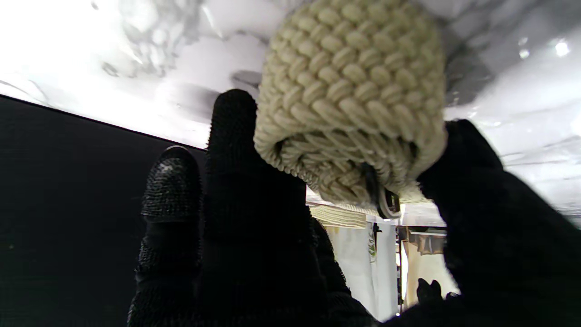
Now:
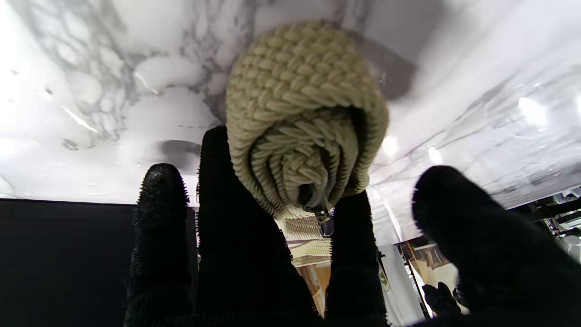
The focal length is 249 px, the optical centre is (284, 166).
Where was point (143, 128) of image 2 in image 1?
[194, 71]
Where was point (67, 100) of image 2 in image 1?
[114, 21]
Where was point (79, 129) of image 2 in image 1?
[122, 55]
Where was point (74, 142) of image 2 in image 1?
[115, 68]
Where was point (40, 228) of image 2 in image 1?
[70, 144]
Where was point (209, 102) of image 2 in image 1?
hidden
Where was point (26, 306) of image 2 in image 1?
[50, 218]
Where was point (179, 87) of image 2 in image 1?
[249, 36]
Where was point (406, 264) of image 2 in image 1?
[397, 242]
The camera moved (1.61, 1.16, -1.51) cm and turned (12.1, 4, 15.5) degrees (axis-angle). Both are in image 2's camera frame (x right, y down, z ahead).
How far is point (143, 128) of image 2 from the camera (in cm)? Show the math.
In image 1: (194, 71)
Lens distortion: small
With the camera's turn undone = (194, 71) rotated by (-12.1, -4, -15.5) degrees = (164, 154)
Disparity in y = 154 - 128 = 26 px
Pixels from centre = 154 - 166 = -12 px
Depth = (focal length · move down - pixels from centre · move ahead) / disparity = (249 · 1.16 - (-12) · (-1.51)) / 26 = (288.84 - 18.12) / 26 = 270.72 / 26 = 10.4 cm
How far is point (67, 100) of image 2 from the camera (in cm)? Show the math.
In image 1: (114, 21)
Lens distortion: small
With the camera's turn undone = (114, 21) rotated by (-12.1, -4, -15.5) degrees = (76, 128)
Disparity in y = 128 - 100 = 28 px
Pixels from centre = 128 - 166 = -38 px
Depth = (focal length · move down - pixels from centre · move ahead) / disparity = (249 · 1.16 - (-38) · (-1.51)) / 28 = (288.84 - 57.38) / 28 = 231.46 / 28 = 8.3 cm
